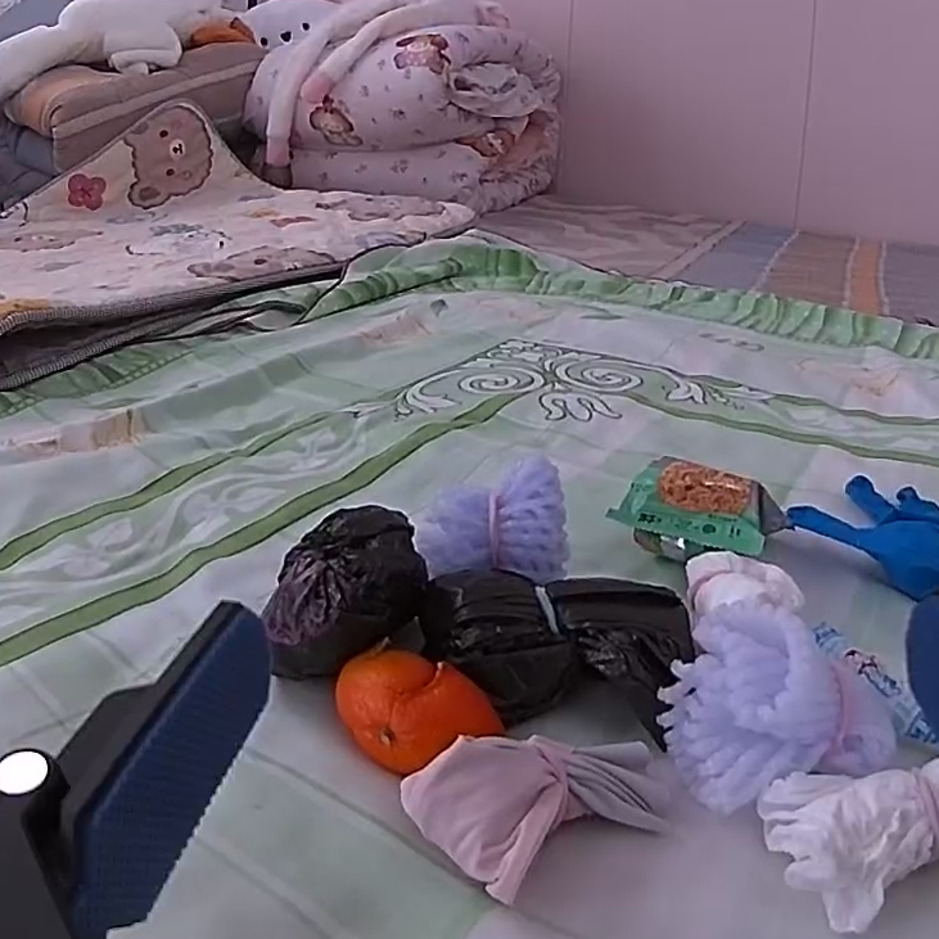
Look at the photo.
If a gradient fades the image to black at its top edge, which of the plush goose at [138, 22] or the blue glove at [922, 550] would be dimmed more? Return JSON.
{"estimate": "the plush goose"}
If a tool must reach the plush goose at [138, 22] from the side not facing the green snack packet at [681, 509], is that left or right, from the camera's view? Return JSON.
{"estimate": "left"}
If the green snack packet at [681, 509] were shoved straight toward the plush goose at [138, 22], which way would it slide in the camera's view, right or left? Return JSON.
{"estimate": "left"}
